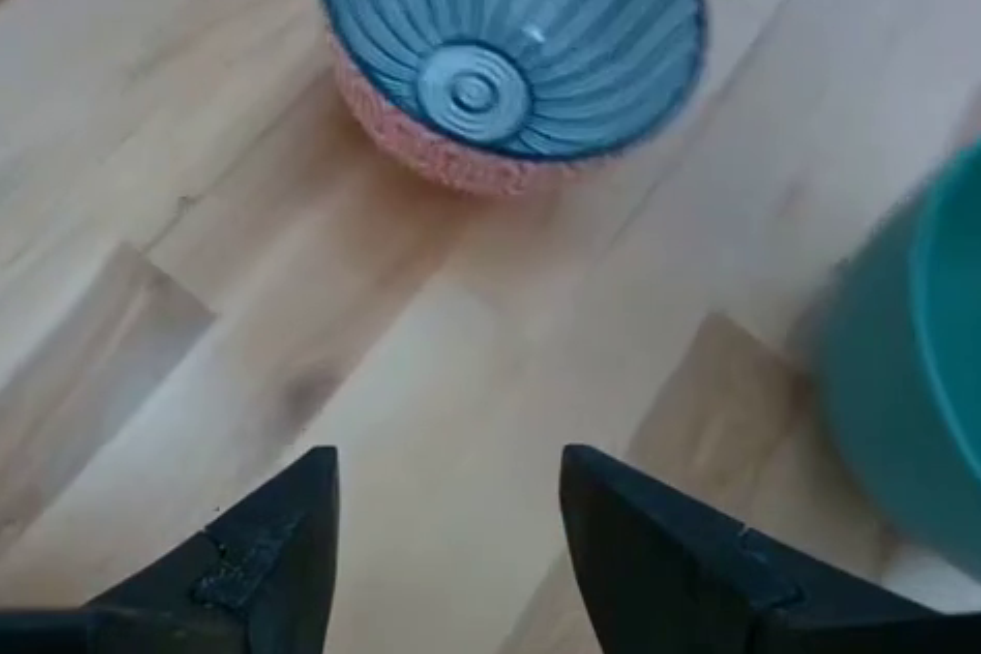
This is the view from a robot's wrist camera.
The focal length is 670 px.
Should the hand be moved left or right to match up with the bowl at pixel x=512, y=77?
Should be right.
Please report the up or down distance, in the wrist camera image, between the gripper's pointing line and the bowl at pixel x=512, y=77.
A correction of 7.0 cm up.
How much reach is still needed along the approach axis to get level with the bowl at pixel x=512, y=77?
It's 17.5 cm.
